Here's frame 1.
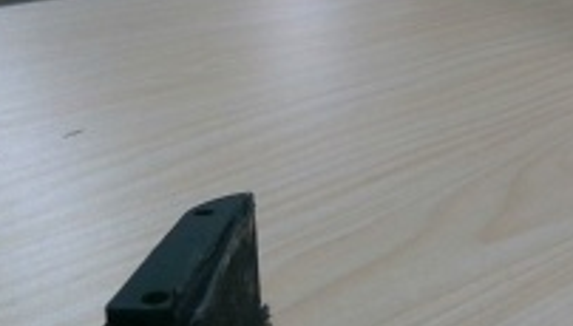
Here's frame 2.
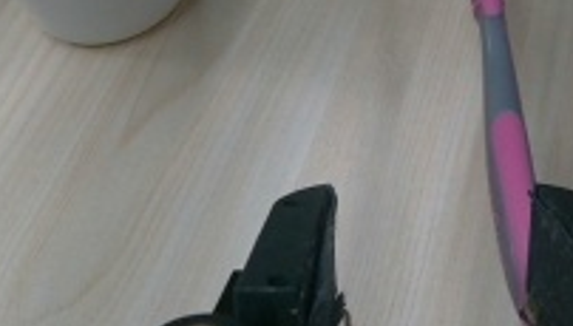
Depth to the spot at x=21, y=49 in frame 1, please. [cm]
approx. 35.4 cm
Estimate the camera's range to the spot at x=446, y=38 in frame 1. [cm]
approx. 35.7 cm
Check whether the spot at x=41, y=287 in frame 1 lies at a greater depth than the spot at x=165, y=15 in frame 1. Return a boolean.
false
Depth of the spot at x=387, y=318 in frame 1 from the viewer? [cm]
approx. 17.0 cm
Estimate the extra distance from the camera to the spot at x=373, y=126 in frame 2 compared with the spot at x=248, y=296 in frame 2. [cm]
approx. 14.6 cm
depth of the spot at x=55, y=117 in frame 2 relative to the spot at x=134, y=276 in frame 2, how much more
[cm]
approx. 4.2 cm
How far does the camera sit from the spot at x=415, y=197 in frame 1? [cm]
approx. 22.0 cm
